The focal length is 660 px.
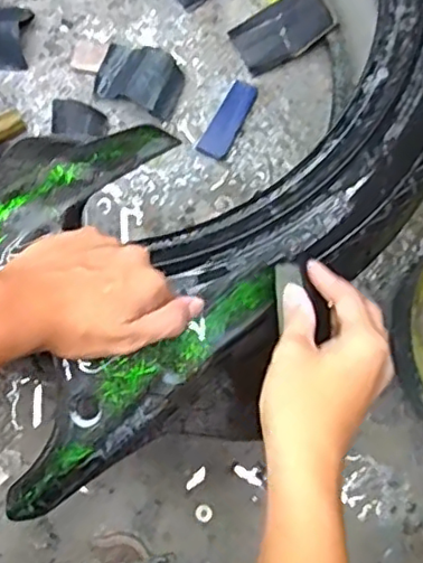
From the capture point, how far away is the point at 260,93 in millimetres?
788

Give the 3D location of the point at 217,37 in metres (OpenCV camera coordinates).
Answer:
(0.008, -0.302, 0.812)

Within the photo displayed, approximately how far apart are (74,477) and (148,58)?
51.9 centimetres

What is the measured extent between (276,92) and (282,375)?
488 mm

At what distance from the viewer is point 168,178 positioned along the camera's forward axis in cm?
77.5

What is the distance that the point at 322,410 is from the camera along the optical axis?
1.244 ft

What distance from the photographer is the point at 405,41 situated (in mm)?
541

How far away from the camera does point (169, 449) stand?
0.70 m

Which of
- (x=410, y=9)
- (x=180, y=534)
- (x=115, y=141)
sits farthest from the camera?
(x=180, y=534)

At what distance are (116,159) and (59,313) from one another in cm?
14.0

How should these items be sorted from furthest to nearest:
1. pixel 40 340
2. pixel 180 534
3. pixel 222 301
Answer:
pixel 180 534 > pixel 222 301 > pixel 40 340

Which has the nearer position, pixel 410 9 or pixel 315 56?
pixel 410 9

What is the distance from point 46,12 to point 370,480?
669mm

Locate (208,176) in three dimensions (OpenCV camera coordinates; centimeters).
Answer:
(-0.3, -12.4, 77.6)

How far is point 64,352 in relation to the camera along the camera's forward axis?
389mm

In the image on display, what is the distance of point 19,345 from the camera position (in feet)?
1.21

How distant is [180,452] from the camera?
703mm

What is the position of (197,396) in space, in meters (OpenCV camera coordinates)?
(-0.010, 0.080, 0.466)

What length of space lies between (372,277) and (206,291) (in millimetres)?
372

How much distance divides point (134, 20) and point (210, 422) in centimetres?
54.5

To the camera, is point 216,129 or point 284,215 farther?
point 216,129

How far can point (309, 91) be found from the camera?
2.617 ft

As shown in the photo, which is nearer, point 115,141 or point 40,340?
point 40,340
